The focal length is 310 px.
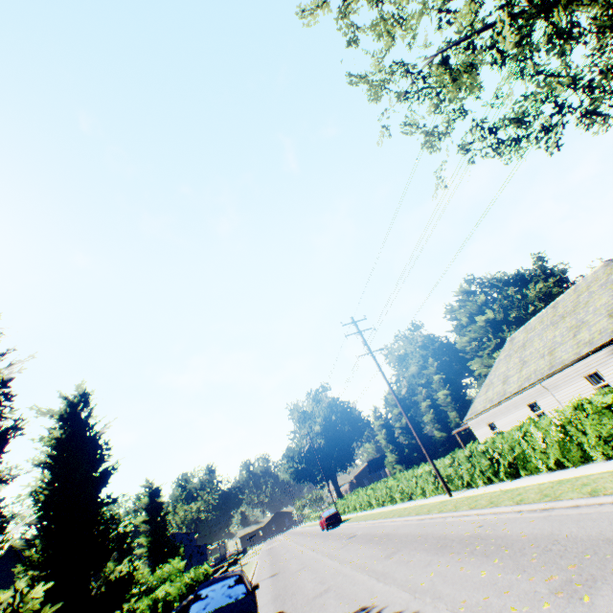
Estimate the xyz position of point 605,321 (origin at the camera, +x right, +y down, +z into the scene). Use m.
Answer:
(16.78, 0.83, 17.19)

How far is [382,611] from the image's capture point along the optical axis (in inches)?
257

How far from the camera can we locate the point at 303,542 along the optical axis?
31.0 metres

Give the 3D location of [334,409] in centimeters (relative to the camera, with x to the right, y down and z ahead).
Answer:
(663, 2417, 7194)

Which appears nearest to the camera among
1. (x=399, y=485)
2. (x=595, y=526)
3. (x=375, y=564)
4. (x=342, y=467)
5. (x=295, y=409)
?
(x=595, y=526)

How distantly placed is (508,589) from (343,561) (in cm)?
1041

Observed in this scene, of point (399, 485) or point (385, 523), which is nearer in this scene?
point (385, 523)

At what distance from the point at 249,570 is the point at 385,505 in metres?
13.4

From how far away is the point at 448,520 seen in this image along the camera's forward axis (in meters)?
11.8

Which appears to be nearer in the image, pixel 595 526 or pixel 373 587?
pixel 595 526

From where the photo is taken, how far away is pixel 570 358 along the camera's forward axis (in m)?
18.5

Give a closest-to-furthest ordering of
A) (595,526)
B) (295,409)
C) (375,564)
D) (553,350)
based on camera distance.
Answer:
(595,526) < (375,564) < (553,350) < (295,409)

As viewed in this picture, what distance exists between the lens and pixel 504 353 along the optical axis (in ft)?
89.3

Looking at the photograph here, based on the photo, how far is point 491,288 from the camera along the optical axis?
76.6 metres

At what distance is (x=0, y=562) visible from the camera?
3050cm

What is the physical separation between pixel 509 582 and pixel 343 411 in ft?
214

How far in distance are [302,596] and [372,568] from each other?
2867mm

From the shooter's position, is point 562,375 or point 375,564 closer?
point 375,564

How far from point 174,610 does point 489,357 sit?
5369 cm

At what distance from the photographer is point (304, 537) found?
36719mm

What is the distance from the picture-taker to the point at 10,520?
23.5 ft

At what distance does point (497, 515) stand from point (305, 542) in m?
27.2

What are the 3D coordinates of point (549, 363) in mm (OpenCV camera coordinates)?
(16042, 3765, 20250)
